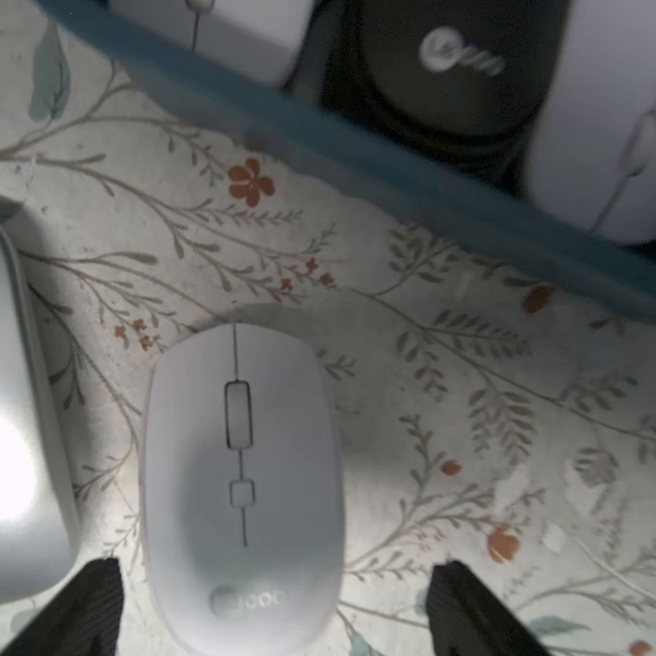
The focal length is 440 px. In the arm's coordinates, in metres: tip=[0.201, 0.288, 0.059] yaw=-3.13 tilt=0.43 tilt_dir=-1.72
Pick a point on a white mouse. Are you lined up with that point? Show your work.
White mouse: at (241, 445)
Where the gripper would land: (279, 531)
Gap right in the picture: about -0.010 m
Gap up in the picture: about 0.021 m
Picture right, in the arm's axes = (cos(yaw), sin(yaw)) = (cos(-3.13), sin(-3.13)) = (-1.000, -0.012)
Picture up, in the arm's axes = (-sin(yaw), cos(yaw)) = (0.012, -1.000)
Move = gap right * picture right + gap up * picture up = -0.010 * (-1.000, -0.012) + 0.021 * (0.012, -1.000) = (0.010, -0.021) m
Target = tip + move = (0.201, 0.288) + (0.010, -0.021) = (0.211, 0.267) m
Length of the move = sqrt(0.010^2 + (-0.021)^2) = 0.023 m
Lined up (within 0.02 m)? 0.023 >= 0.02, so no
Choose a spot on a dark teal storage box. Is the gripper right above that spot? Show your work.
Dark teal storage box: at (654, 288)
Where the gripper would land: (279, 531)
Gap right in the picture: about 0.068 m
Gap up in the picture: about 0.059 m
Picture right, in the arm's axes = (cos(yaw), sin(yaw)) = (cos(-3.13), sin(-3.13)) = (-1.000, -0.012)
Picture up, in the arm's axes = (-sin(yaw), cos(yaw)) = (0.012, -1.000)
Move = gap right * picture right + gap up * picture up = 0.068 * (-1.000, -0.012) + 0.059 * (0.012, -1.000) = (-0.067, -0.060) m
Target = tip + move = (0.201, 0.288) + (-0.067, -0.060) = (0.134, 0.228) m
Length of the move = sqrt((-0.067)^2 + (-0.060)^2) = 0.090 m
Lined up (within 0.02 m)? 0.090 >= 0.02, so no
